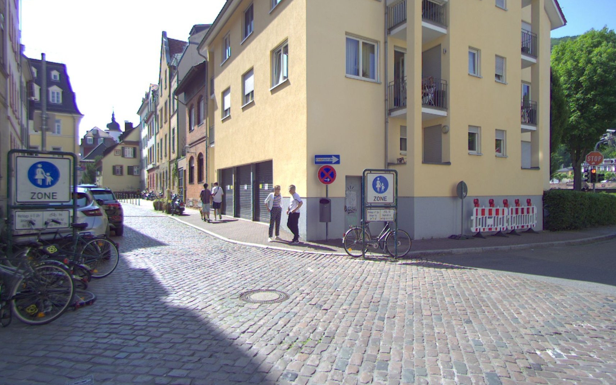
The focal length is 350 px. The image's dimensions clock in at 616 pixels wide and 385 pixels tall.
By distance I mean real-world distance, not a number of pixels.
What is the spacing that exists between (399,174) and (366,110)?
2367mm

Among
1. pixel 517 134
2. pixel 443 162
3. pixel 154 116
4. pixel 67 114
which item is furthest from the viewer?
pixel 154 116

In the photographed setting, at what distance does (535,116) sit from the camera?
15.1 m

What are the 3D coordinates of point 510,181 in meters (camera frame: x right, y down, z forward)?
(8.20, -0.44, 14.25)

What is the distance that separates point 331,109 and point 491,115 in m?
6.64

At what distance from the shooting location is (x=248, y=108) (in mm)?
15036

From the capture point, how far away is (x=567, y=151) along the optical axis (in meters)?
39.2

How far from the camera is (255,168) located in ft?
49.4

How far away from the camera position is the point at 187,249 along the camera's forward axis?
881 cm

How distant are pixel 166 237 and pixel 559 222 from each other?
15.5m

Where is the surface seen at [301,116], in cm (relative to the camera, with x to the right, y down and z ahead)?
(-22, -227, 1101)

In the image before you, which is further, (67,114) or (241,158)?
(67,114)

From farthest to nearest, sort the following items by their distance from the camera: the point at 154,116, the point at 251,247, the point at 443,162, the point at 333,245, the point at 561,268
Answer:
the point at 154,116, the point at 443,162, the point at 333,245, the point at 251,247, the point at 561,268

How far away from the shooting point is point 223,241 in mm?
10692

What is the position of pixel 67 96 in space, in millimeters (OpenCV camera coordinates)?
(-26532, -10219, 39540)

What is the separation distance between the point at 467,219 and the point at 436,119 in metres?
3.69

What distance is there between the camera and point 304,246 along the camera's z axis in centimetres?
1026

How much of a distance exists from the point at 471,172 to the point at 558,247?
3.73 meters

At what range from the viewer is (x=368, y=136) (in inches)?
479

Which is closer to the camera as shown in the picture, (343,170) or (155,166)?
(343,170)

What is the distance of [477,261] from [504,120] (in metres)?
8.25

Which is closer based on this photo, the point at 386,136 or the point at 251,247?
the point at 251,247

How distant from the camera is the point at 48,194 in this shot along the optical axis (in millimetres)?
6054
